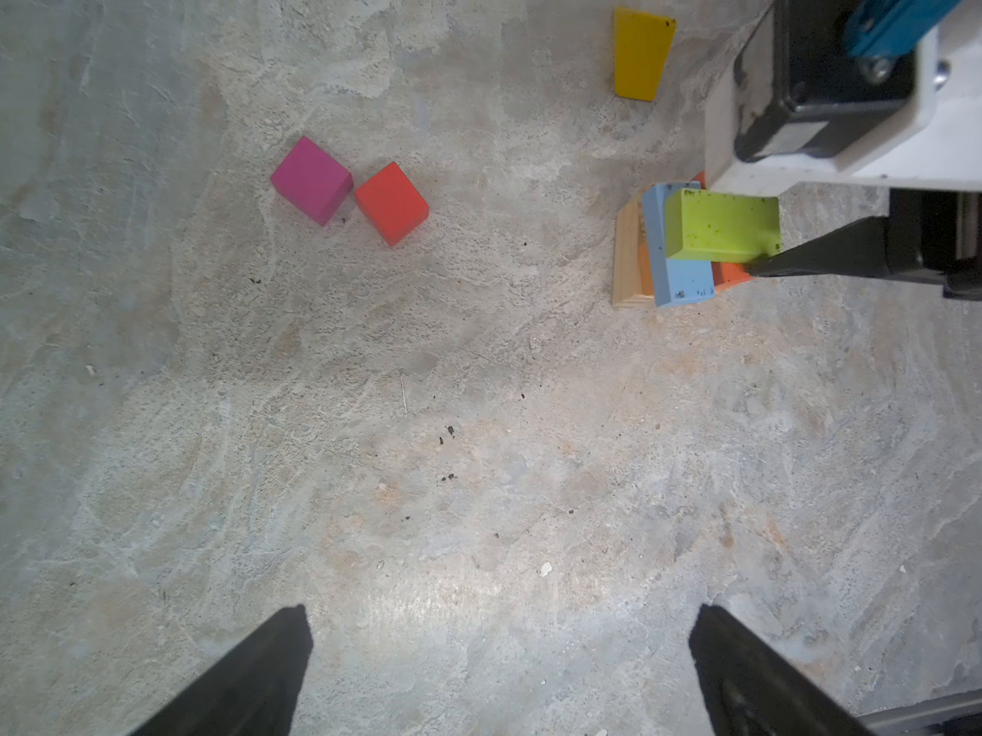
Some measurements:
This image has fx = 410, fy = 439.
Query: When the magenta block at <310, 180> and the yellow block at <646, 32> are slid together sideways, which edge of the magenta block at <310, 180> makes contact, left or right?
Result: right
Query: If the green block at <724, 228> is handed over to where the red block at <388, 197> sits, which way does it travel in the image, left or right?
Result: left
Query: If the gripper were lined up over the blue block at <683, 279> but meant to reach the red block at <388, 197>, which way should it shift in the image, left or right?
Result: left
